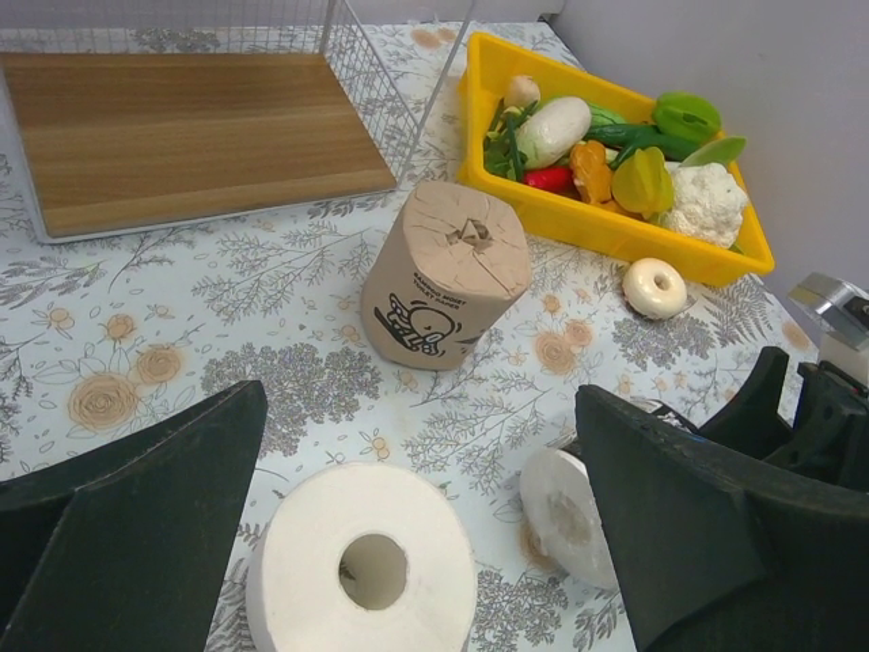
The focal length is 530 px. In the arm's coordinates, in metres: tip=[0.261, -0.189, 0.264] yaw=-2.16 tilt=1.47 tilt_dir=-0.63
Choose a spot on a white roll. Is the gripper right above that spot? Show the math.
White roll: pixel (363, 560)
Spot straight below the gripper: (318, 516)
Error right in the picture ≈ 0.028 m
Error up in the picture ≈ -0.015 m
Picture right, in the arm's axes = (cos(yaw), sin(yaw)) = (cos(-2.16), sin(-2.16)) = (-0.556, -0.831)
Picture up, in the arm's axes = (-sin(yaw), cos(yaw)) = (0.831, -0.556)
Move = error right * picture right + error up * picture up = 0.028 * (-0.556, -0.831) + (-0.015) * (0.831, -0.556) = (-0.028, -0.015) m
Goal = tip + move = (0.261, -0.189) + (-0.028, -0.015) = (0.233, -0.204) m
Distance to move = sqrt((-0.028)^2 + (-0.015)^2) = 0.032 m
Lined up (within 0.02 m)? 0.032 >= 0.02, so no
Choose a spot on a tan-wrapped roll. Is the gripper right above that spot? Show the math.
Tan-wrapped roll: pixel (451, 270)
Spot straight below the gripper: (318, 516)
Error right in the picture ≈ 0.067 m
Error up in the picture ≈ 0.163 m
Picture right, in the arm's axes = (cos(yaw), sin(yaw)) = (cos(-2.16), sin(-2.16)) = (-0.556, -0.831)
Picture up, in the arm's axes = (-sin(yaw), cos(yaw)) = (0.831, -0.556)
Move = error right * picture right + error up * picture up = 0.067 * (-0.556, -0.831) + 0.163 * (0.831, -0.556) = (0.098, -0.146) m
Goal = tip + move = (0.261, -0.189) + (0.098, -0.146) = (0.359, -0.335) m
Distance to move = sqrt(0.098^2 + (-0.146)^2) = 0.176 m
Lined up (within 0.02 m)? 0.176 >= 0.02, so no
